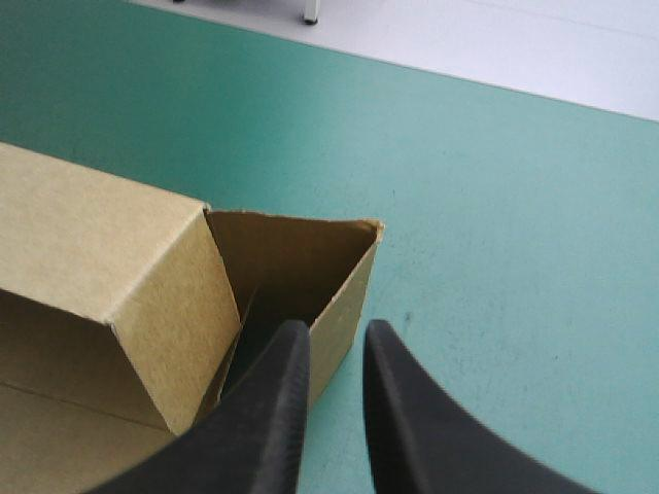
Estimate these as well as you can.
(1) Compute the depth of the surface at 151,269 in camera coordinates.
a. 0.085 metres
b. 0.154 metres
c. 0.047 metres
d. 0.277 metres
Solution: d
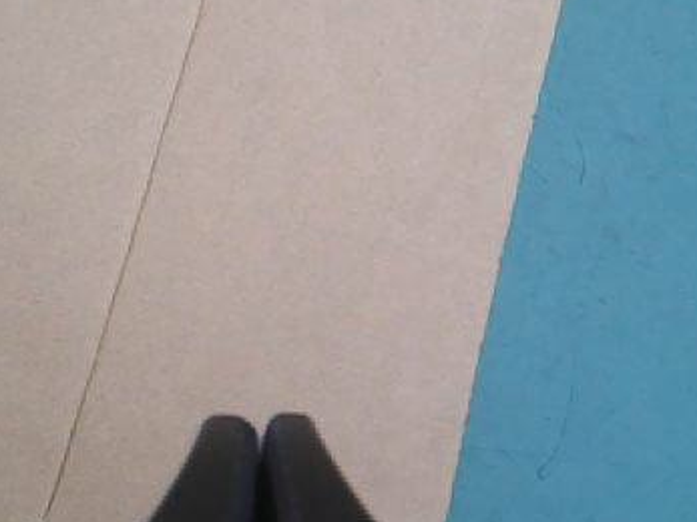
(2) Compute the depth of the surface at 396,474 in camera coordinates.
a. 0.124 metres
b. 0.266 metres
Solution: b
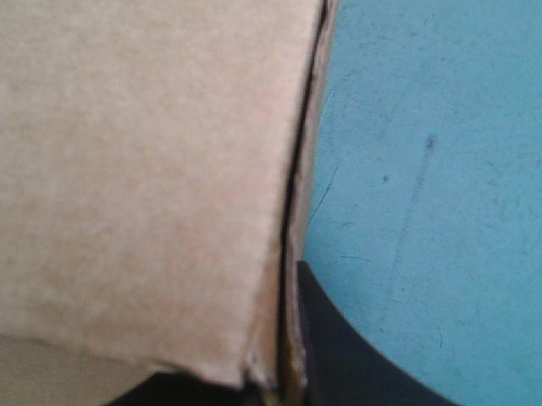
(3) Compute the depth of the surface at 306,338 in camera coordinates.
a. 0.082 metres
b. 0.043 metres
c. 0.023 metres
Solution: a
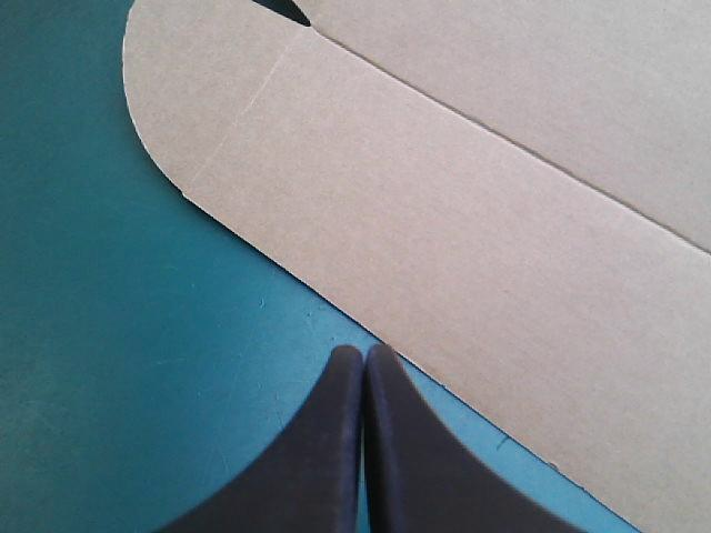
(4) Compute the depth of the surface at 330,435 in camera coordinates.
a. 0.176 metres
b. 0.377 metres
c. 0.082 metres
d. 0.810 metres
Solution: c
